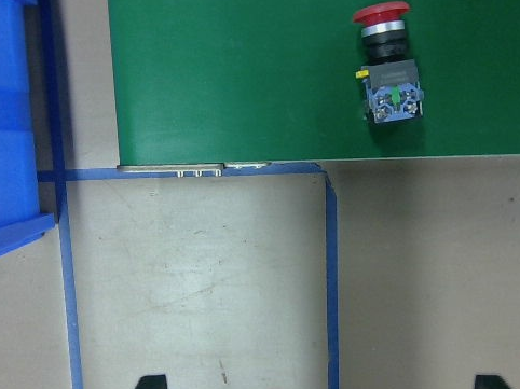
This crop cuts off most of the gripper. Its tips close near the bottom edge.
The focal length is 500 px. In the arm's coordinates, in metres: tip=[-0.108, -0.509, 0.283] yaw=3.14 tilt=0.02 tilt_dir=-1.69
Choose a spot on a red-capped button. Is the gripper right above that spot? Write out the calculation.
Red-capped button: pixel (385, 12)
Going straight down, the gripper lands at: (302, 239)
Error right in the picture ≈ 0.059 m
Error up in the picture ≈ 0.172 m
Picture right, in the arm's axes = (cos(yaw), sin(yaw)) = (cos(3.14), sin(3.14)) = (-1.000, 0.002)
Picture up, in the arm's axes = (-sin(yaw), cos(yaw)) = (-0.002, -1.000)
Move = error right × picture right + error up × picture up = 0.059 × (-1.000, 0.002) + 0.172 × (-0.002, -1.000) = (-0.059, -0.172) m
Goal = tip + move = (-0.108, -0.509) + (-0.059, -0.172) = (-0.167, -0.681) m
Distance to move = √((-0.059)² + (-0.172)²) = 0.182 m
Lined up (within 0.02 m)? 0.182 ≥ 0.02, so no
